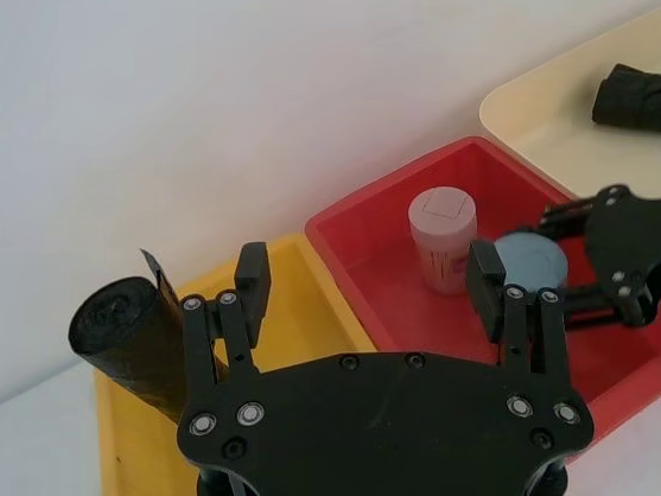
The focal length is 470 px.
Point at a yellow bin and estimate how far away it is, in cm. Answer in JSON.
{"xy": [309, 324], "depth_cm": 40.3}
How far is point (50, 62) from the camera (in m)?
0.29
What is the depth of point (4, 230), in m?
0.34
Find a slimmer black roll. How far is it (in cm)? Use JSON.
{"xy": [124, 330], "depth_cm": 22.4}
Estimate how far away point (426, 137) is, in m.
0.48
